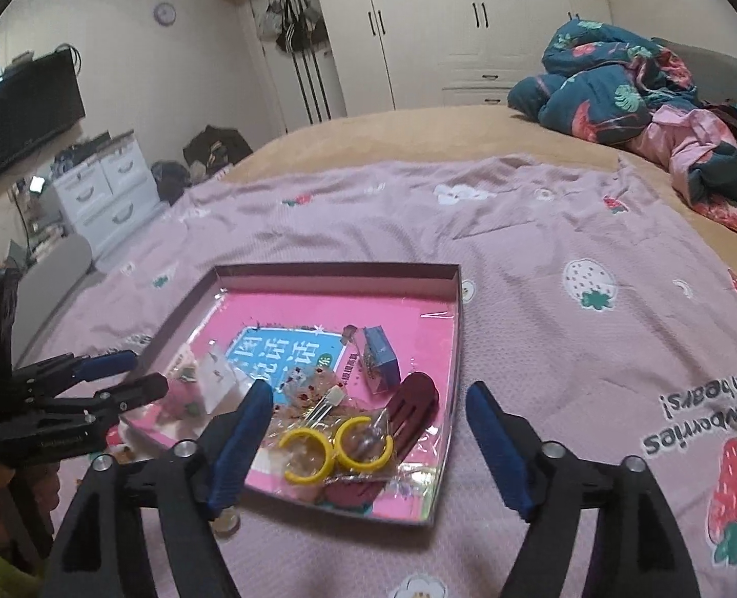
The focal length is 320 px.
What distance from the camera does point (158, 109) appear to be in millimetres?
1511

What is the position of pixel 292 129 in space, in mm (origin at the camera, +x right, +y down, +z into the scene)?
(-824, -1841, 2996)

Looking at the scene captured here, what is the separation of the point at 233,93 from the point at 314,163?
236.2cm

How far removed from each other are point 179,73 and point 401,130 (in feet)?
6.59

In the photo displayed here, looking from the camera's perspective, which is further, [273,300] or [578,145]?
[578,145]

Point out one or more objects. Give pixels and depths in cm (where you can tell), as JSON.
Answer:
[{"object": "small blue box", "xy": [383, 358], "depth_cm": 22.5}, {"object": "pink strawberry-print blanket", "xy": [577, 256], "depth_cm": 29.4}, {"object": "shallow pink-lined box", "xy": [455, 322]}, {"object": "yellow hoops", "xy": [336, 448]}]

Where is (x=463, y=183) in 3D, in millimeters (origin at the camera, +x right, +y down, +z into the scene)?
(155, -190, 476)

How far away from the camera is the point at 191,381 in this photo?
22.4cm

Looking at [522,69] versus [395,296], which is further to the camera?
[522,69]

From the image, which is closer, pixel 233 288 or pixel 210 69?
pixel 233 288

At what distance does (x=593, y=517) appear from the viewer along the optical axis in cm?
12.1

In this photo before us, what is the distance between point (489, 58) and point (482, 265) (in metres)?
2.44

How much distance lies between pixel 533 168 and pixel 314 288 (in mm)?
454

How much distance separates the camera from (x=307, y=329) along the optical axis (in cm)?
30.3

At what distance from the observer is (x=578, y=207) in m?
0.37

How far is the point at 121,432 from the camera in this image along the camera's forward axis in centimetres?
23.3

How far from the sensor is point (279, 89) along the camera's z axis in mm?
2664

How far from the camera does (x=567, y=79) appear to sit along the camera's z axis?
0.74 metres
